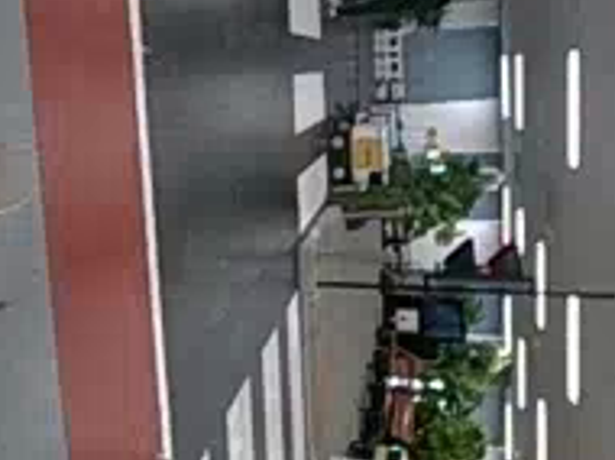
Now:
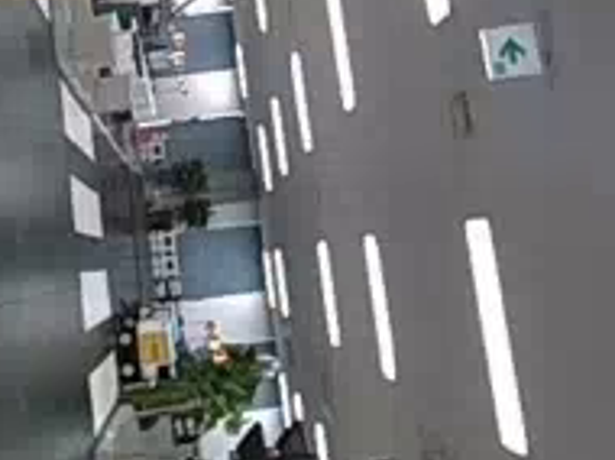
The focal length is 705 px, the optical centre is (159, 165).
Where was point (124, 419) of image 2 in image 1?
[331, 219]
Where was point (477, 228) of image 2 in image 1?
out of view
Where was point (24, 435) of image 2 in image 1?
[228, 231]
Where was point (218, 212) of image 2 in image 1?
[453, 11]
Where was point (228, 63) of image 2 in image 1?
out of view
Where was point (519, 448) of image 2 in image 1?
out of view
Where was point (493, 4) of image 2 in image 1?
out of view
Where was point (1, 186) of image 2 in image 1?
out of view
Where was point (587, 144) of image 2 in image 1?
out of view
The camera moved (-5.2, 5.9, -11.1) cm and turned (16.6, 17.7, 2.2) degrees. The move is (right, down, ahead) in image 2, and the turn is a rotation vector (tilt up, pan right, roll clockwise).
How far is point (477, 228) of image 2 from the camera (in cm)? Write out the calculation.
In image 1: out of view, so can't triangulate
Estimated depth ≈ 391.7 cm
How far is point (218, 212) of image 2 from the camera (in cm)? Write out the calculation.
In image 1: (453, 11)
Lens distortion: small
Corrected for the turn = (453, 11) rotated by (-16.6, -17.7, -2.2) degrees = (214, 217)
Parallax in y = 217 - 212 = 5 px, too small to triangulate
Estimated depth ≈ 1585.5 cm
